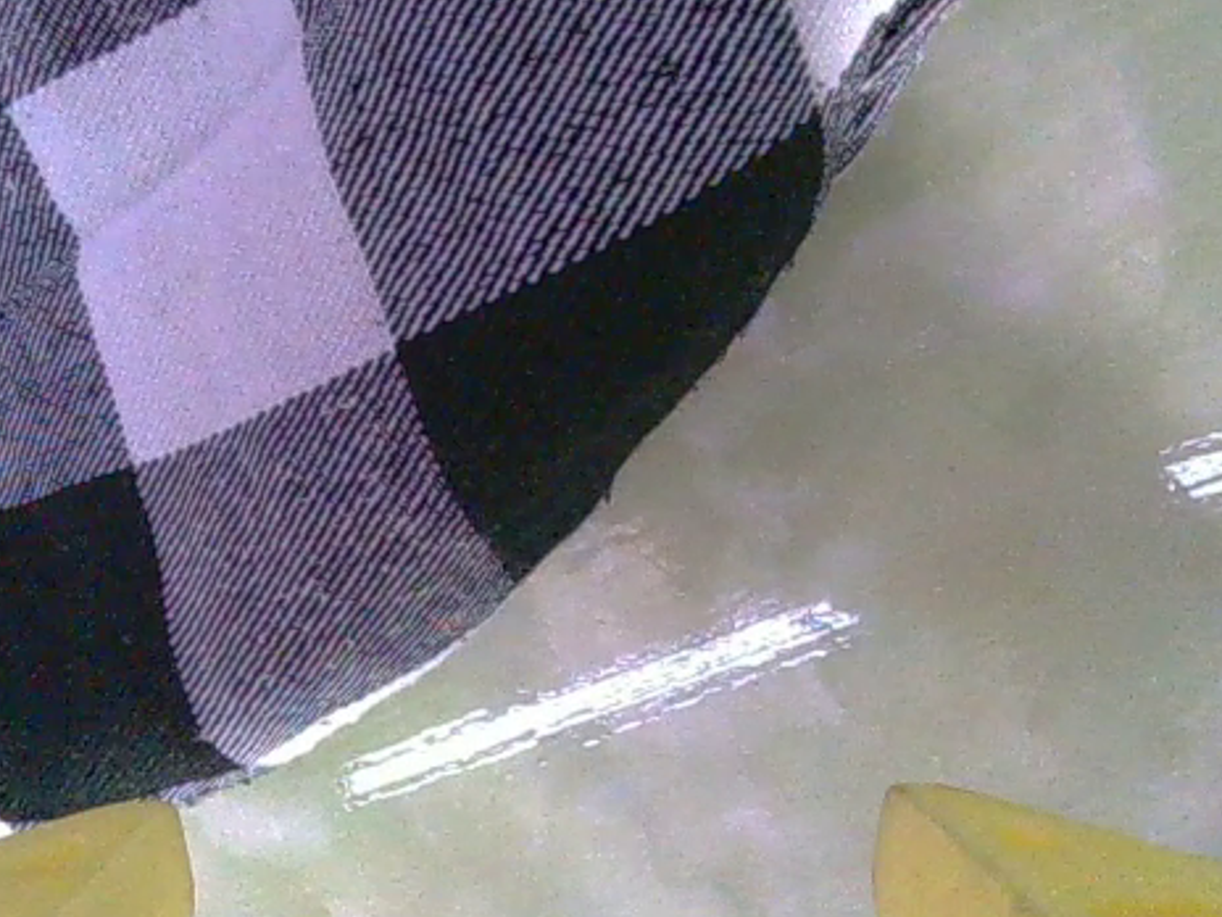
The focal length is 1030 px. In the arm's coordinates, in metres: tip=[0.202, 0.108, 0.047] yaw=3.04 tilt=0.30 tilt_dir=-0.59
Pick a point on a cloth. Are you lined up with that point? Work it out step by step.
Cloth: pixel (209, 217)
Spot straight below the gripper: (605, 655)
Offset right in the image ≈ -0.037 m
Offset up in the image ≈ 0.055 m
Image right, in the arm's axes = (cos(yaw), sin(yaw)) = (cos(3.04), sin(3.04)) = (-0.995, 0.101)
Image up, in the arm's axes = (-sin(yaw), cos(yaw)) = (-0.101, -0.995)
Move = offset right × image right + offset up × image up = -0.037 × (-0.995, 0.101) + 0.055 × (-0.101, -0.995) = (0.031, -0.058) m
Goal = tip + move = (0.202, 0.108) + (0.031, -0.058) = (0.233, 0.050) m
Length of the move = √(0.031² + (-0.058)²) = 0.066 m
Lined up (within 0.02 m)? 0.066 ≥ 0.02, so no
